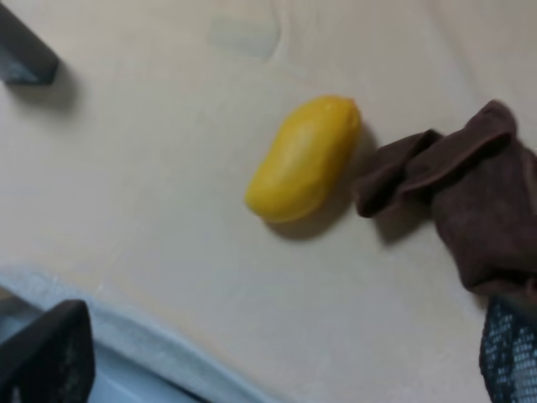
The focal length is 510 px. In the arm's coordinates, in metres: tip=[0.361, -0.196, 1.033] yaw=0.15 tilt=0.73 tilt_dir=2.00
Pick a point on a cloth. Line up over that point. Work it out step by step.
Cloth: pixel (474, 201)
Going straight down, the gripper lands at: (352, 351)
Offset right in the image ≈ 0.093 m
Offset up in the image ≈ 0.099 m
Image right, in the arm's axes = (cos(yaw), sin(yaw)) = (cos(0.15), sin(0.15)) = (0.989, 0.149)
Image up, in the arm's axes = (-sin(yaw), cos(yaw)) = (-0.149, 0.989)
Move = offset right × image right + offset up × image up = 0.093 × (0.989, 0.149) + 0.099 × (-0.149, 0.989) = (0.077, 0.112) m
Goal = tip + move = (0.361, -0.196) + (0.077, 0.112) = (0.438, -0.084) m
Length of the move = √(0.077² + 0.112²) = 0.136 m
Lined up before moving (within 0.02 m)? 0.136 ≥ 0.02, so no
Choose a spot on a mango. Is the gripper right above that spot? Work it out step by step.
Mango: pixel (303, 157)
Going straight down, the gripper lands at: (352, 351)
Offset right in the image ≈ -0.027 m
Offset up in the image ≈ 0.143 m
Image right, in the arm's axes = (cos(yaw), sin(yaw)) = (cos(0.15), sin(0.15)) = (0.989, 0.149)
Image up, in the arm's axes = (-sin(yaw), cos(yaw)) = (-0.149, 0.989)
Move = offset right × image right + offset up × image up = -0.027 × (0.989, 0.149) + 0.143 × (-0.149, 0.989) = (-0.048, 0.137) m
Goal = tip + move = (0.361, -0.196) + (-0.048, 0.137) = (0.313, -0.059) m
Length of the move = √((-0.048)² + 0.137²) = 0.145 m
Lined up (within 0.02 m)? 0.145 ≥ 0.02, so no
